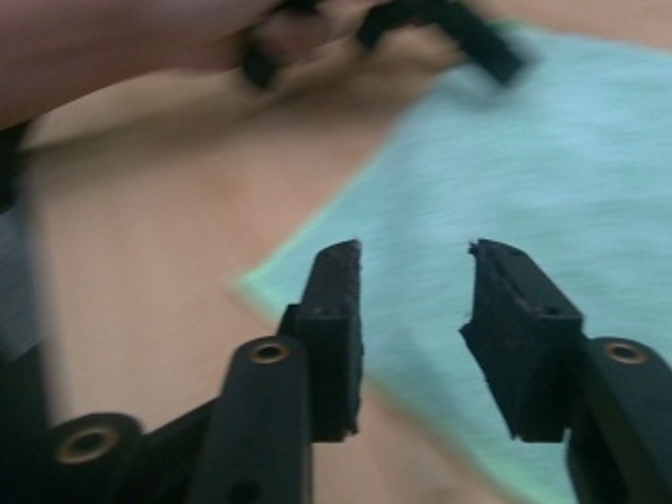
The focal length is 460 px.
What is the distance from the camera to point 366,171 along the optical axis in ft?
0.758

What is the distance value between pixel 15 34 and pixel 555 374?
283 mm

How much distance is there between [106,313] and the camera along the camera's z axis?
0.208 meters

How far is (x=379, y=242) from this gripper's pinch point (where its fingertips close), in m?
0.088

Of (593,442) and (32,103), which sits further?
(32,103)

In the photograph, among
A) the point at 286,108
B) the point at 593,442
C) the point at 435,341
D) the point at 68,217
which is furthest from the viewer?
the point at 286,108

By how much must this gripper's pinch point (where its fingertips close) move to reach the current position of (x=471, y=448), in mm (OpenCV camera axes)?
(22, 52, 26)

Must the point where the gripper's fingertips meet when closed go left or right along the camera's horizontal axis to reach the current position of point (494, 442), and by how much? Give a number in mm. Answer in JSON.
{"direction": "right", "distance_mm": 29}

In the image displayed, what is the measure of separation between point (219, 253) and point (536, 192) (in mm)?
147

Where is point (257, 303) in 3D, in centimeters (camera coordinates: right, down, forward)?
(-3.2, 2.1, 19.2)

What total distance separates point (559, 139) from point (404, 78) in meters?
0.107

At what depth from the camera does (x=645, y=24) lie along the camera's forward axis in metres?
0.263

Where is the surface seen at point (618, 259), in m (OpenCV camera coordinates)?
(0.109, 0.003, 0.166)

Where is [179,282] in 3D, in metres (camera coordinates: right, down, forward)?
(-0.069, 0.014, 0.210)

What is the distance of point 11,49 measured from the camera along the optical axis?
241 mm

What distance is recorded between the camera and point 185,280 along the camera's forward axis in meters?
0.210

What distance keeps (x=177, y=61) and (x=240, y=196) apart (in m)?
0.091

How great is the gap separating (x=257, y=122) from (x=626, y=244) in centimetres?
21.1

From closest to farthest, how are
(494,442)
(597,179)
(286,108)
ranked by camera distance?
(494,442) → (597,179) → (286,108)

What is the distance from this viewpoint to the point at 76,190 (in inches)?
10.87

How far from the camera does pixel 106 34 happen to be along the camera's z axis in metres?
0.242

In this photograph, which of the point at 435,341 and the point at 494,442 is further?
the point at 435,341

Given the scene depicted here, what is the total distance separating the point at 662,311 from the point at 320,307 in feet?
0.451

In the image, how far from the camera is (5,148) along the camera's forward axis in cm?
31.2

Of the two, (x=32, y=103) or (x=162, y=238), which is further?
(x=32, y=103)

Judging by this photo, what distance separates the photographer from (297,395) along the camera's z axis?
0.061 metres

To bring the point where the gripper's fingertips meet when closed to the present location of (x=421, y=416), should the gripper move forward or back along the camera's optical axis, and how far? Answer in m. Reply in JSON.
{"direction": "forward", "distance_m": 0.036}
